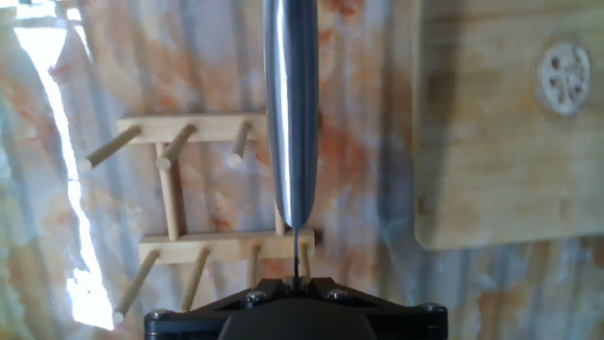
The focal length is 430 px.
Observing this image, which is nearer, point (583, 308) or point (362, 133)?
point (362, 133)

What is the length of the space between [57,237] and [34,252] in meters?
0.027

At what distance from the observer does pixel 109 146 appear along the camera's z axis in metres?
0.292

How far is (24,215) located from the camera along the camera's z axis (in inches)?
14.79

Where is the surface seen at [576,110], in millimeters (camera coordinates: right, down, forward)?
(219, -44, 346)

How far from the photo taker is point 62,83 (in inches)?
13.55

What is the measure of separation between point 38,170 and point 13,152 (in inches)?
0.92

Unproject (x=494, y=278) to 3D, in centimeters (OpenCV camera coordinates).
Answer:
(19.0, 11.2, 42.9)

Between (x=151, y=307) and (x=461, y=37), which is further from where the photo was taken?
(x=151, y=307)

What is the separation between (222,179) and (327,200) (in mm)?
98

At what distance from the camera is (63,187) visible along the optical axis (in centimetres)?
37.0

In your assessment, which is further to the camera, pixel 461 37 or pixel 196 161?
pixel 196 161

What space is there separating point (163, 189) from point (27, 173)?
0.114 metres

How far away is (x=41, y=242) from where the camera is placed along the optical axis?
38.5 centimetres

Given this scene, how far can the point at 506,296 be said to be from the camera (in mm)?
436

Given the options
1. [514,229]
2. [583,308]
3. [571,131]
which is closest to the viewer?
[571,131]

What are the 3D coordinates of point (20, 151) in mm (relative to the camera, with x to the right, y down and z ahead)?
(-238, -12, 358)

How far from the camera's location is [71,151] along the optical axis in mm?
361

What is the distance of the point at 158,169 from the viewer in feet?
1.218

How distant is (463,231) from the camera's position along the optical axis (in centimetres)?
39.0

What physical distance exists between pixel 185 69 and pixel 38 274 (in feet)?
0.776

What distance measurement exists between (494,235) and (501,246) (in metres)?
0.034

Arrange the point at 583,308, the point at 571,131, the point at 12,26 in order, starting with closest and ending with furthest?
the point at 12,26, the point at 571,131, the point at 583,308
